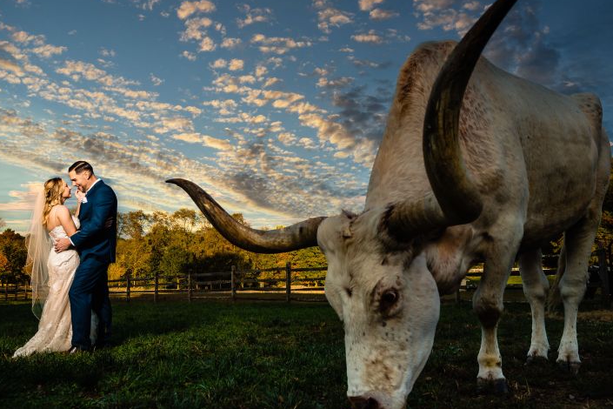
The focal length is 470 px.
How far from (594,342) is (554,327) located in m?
1.97

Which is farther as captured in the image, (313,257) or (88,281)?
(313,257)

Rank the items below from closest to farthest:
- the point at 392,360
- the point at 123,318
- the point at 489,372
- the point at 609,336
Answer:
1. the point at 392,360
2. the point at 489,372
3. the point at 609,336
4. the point at 123,318

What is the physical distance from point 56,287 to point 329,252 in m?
4.60

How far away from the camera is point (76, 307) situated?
228 inches

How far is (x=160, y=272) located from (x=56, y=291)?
1562 inches

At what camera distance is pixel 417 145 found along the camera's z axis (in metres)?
3.73

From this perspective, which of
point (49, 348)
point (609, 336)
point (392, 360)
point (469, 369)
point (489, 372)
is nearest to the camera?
point (392, 360)

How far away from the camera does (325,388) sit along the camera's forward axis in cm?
386

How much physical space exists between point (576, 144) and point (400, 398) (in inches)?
163

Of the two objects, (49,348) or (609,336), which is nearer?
(49,348)

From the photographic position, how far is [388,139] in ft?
13.4

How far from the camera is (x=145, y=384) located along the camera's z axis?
4114 millimetres

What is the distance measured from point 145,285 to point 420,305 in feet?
155

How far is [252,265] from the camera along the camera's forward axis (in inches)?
1881

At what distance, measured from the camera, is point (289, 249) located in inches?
134

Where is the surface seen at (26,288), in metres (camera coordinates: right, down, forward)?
(-23.32, 6.99, 39.33)

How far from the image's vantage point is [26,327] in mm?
9557

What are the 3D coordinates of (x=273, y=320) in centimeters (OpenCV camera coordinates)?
(-73, 258, 1049)

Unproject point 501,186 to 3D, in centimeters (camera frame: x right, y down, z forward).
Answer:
(154, -14, 374)

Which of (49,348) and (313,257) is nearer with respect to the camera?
(49,348)

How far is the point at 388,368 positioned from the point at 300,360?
2.59 meters

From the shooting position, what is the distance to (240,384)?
13.5ft
